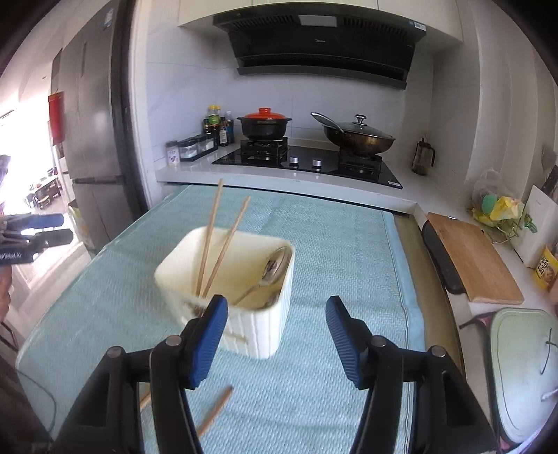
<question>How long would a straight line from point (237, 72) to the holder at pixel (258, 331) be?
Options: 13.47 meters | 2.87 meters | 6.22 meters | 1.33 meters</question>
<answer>1.33 meters</answer>
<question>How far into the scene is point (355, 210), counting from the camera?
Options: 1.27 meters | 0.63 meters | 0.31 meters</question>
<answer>0.63 meters</answer>
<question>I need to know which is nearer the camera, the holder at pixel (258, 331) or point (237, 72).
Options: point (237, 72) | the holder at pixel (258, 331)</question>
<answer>the holder at pixel (258, 331)</answer>
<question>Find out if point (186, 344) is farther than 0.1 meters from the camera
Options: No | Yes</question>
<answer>No</answer>
